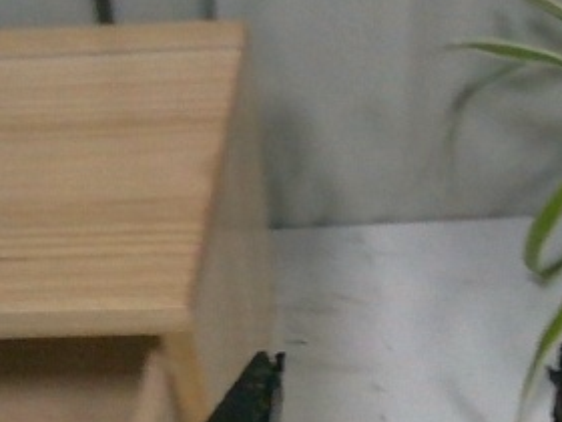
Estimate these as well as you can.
<question>Compute the depth of the surface at (472,25) in camera coordinates. Report lengths in centimeters.</question>
<answer>The scene depth at the surface at (472,25) is 53.8 cm.</answer>
<question>Does the surface at (103,326) lie farther from the camera than the surface at (404,127)?</question>
<answer>no</answer>
<question>Measure how far the surface at (404,127) and the surface at (183,328) are from each other. Report lengths in centimeters.</question>
<answer>Taking depth into account, the surface at (404,127) and the surface at (183,328) are 36.4 cm apart.</answer>
<question>how about the surface at (79,266), is it farther than 10 cm from the camera</question>
<answer>yes</answer>
<question>In the actual world, the surface at (472,25) is how far from the surface at (257,9)? Report lengths in centimeters.</question>
<answer>The 3D distance between the surface at (472,25) and the surface at (257,9) comes to 14.7 cm.</answer>
